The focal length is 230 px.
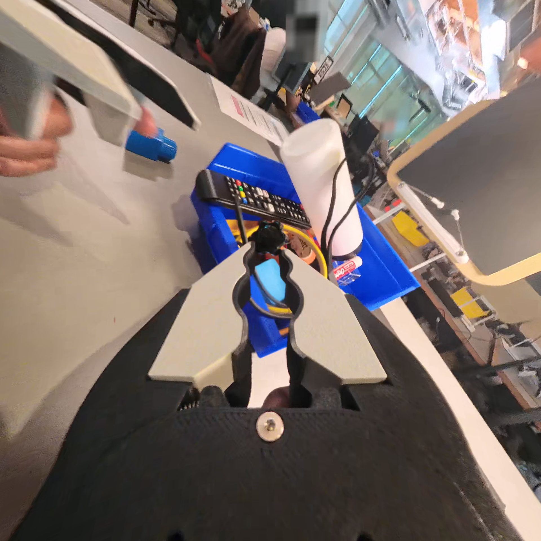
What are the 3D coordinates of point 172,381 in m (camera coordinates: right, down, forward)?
(-0.027, 0.031, 0.062)

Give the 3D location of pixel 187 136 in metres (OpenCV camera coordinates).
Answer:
(-0.146, -0.237, 0.401)

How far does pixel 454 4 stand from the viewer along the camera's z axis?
404.1 centimetres

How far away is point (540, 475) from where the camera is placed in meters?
2.240

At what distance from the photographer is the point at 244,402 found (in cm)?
20.1

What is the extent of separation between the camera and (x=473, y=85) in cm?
458.2

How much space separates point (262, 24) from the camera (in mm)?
3146

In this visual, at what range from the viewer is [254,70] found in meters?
1.884

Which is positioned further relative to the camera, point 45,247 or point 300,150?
point 300,150

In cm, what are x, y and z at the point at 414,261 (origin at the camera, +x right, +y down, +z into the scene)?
(98.5, -5.9, 155.7)

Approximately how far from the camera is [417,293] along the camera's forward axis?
1.549m

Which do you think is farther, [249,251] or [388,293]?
[388,293]

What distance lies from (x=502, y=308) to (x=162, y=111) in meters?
1.953

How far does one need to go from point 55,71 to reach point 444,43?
23.311 feet

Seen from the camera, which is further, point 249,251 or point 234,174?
point 234,174

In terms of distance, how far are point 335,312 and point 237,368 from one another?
0.133 feet

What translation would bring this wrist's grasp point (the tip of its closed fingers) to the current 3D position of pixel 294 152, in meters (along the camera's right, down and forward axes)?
(0.029, -0.118, 0.106)

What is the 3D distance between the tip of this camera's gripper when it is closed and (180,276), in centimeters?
12.6

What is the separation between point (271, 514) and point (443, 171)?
2.027 ft

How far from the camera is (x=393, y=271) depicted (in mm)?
383

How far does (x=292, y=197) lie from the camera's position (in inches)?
14.06

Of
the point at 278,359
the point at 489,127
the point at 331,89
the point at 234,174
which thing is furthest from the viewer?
the point at 331,89

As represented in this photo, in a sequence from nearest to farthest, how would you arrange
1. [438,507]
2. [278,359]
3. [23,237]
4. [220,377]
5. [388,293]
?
[438,507]
[220,377]
[23,237]
[278,359]
[388,293]

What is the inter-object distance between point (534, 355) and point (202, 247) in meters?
2.063

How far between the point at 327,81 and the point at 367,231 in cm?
305.7

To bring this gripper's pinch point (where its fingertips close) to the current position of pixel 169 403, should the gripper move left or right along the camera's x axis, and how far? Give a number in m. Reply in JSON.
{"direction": "left", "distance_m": 0.024}

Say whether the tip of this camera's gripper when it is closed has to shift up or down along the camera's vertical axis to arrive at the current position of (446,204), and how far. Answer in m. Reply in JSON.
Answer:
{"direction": "up", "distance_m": 0.118}
